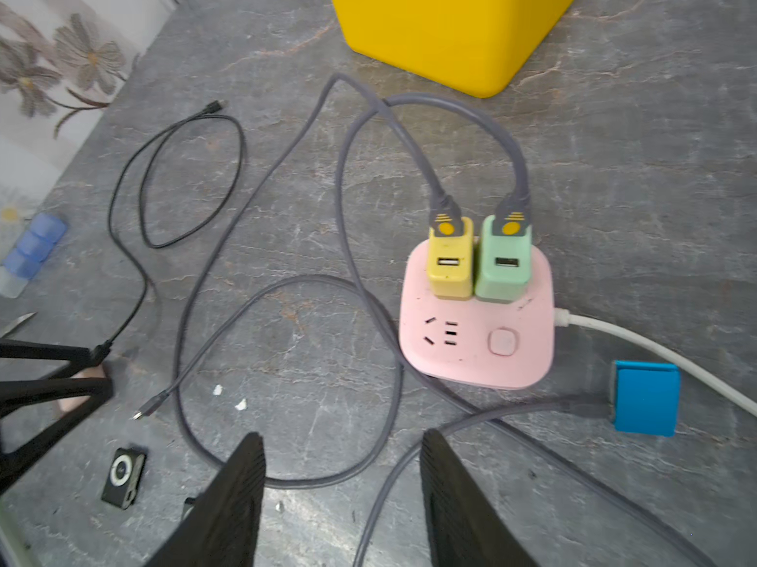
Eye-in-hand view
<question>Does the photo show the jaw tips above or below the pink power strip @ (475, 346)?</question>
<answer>below</answer>
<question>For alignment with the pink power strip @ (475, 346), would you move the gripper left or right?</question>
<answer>right</answer>
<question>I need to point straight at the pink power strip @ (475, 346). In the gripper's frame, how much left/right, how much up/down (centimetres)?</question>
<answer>9.1 to the right, then 5.3 down</answer>
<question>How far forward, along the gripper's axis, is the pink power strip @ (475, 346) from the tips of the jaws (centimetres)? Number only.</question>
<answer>11.0</answer>
